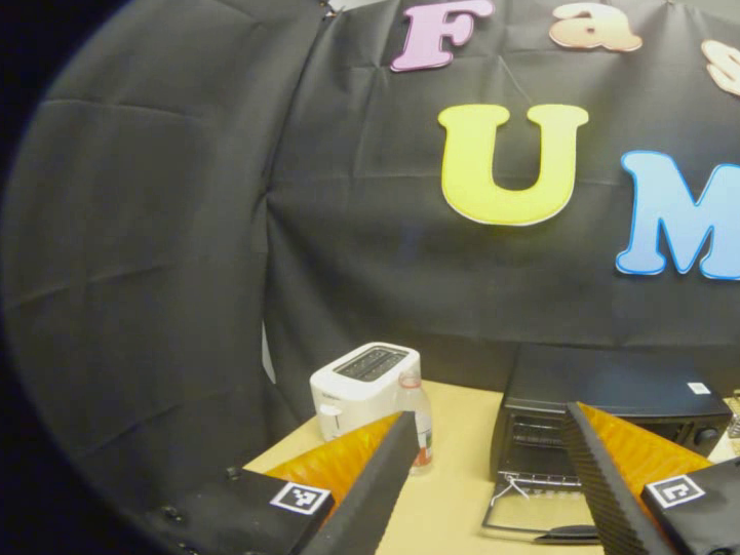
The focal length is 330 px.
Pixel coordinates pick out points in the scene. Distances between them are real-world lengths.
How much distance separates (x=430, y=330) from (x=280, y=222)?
552 millimetres

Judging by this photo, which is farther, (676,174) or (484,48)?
(484,48)

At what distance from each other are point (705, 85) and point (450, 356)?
1.079 meters

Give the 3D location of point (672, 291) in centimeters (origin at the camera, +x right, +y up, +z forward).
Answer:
(64.1, -4.5, 48.4)

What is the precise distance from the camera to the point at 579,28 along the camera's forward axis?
0.501 metres

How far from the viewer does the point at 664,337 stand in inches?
19.76

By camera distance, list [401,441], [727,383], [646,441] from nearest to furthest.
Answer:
[646,441]
[401,441]
[727,383]

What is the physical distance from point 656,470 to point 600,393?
0.395m

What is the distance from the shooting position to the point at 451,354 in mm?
782

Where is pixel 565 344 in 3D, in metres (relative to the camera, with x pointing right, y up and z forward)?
(0.432, -0.182, 0.635)

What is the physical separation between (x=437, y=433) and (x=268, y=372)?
61.6 centimetres

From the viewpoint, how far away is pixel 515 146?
0.658 m

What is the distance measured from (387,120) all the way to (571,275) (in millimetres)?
657

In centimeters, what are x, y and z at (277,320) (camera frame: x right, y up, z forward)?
(-29.4, -14.8, 99.0)

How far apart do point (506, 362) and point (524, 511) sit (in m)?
0.428

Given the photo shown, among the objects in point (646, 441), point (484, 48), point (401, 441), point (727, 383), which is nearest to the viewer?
point (646, 441)

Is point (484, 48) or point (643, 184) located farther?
point (484, 48)

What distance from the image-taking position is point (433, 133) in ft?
2.441

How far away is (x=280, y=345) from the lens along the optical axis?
1007mm

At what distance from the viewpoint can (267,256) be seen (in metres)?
0.937

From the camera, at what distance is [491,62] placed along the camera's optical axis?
2.152ft

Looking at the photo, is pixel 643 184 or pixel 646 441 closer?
pixel 646 441

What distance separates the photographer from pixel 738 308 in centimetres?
37.9
